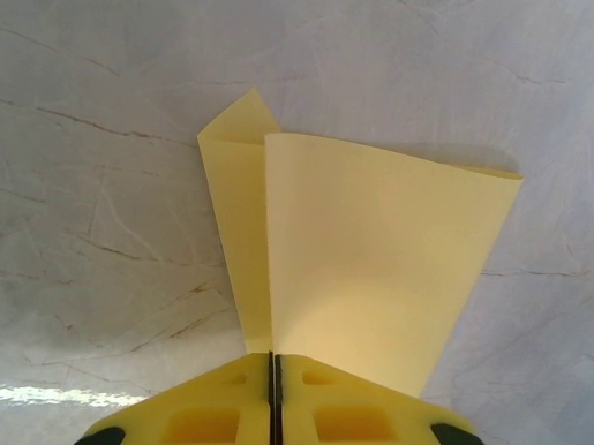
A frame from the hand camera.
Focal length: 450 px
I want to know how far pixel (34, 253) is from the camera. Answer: 7.6 cm.
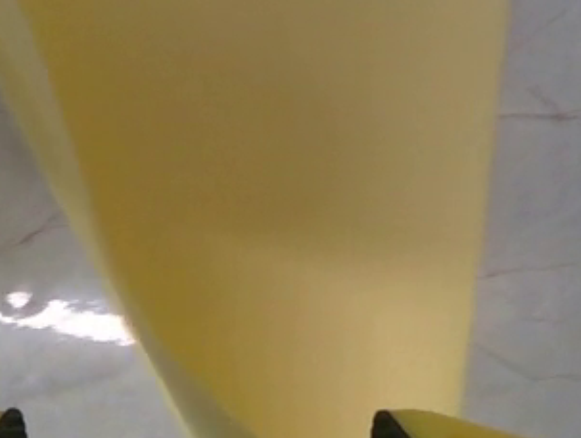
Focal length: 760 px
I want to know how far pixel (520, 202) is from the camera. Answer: 13.5 cm.
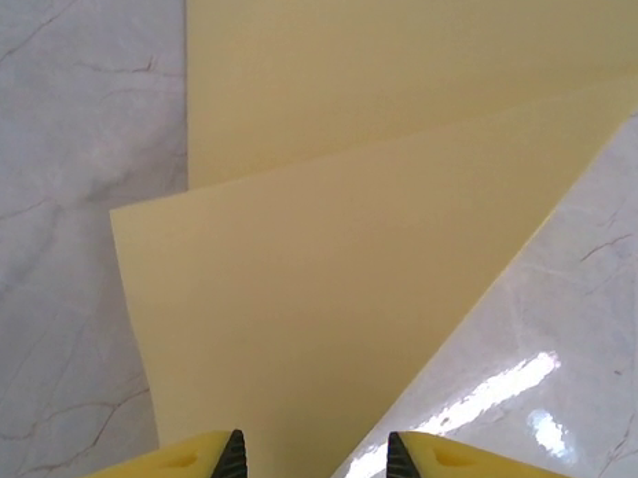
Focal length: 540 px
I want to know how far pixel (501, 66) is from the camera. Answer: 14.8 cm.
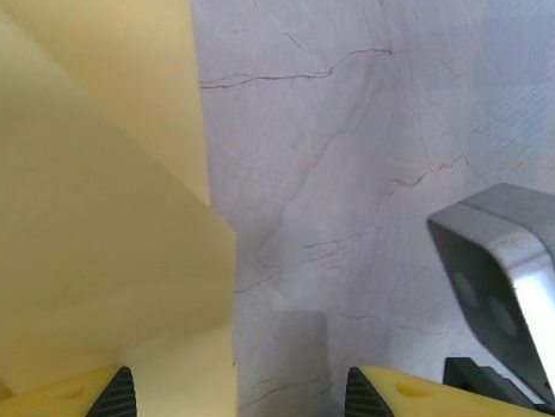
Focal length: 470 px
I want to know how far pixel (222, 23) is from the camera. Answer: 10.5 cm.
